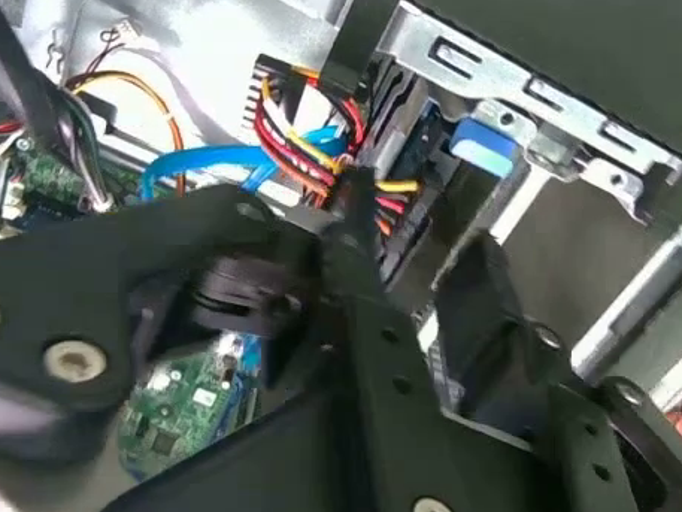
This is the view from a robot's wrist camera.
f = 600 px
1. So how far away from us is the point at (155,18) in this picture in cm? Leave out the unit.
29.2
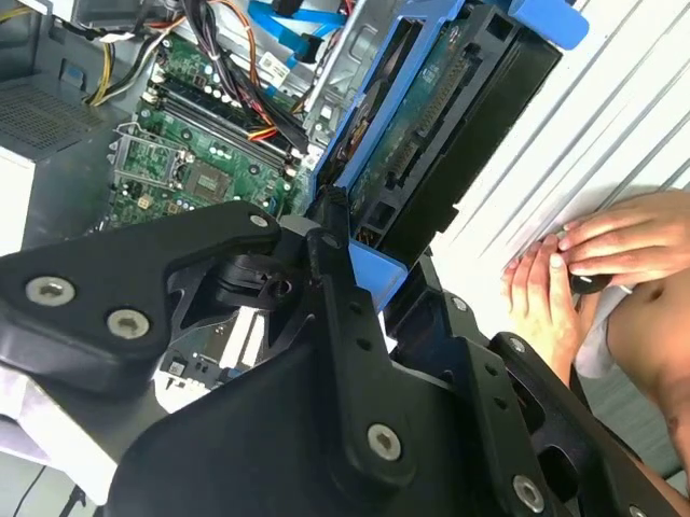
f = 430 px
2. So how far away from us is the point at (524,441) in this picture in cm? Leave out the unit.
7.6
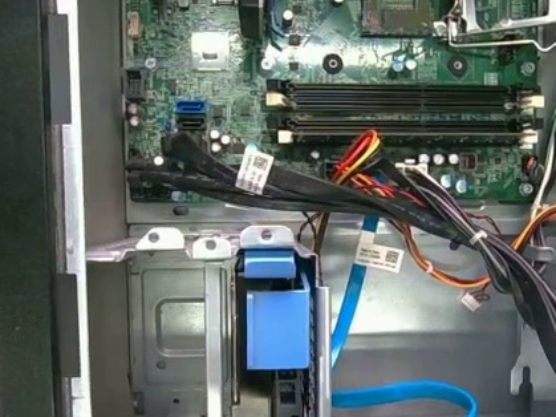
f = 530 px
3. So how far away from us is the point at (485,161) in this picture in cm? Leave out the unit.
31.7
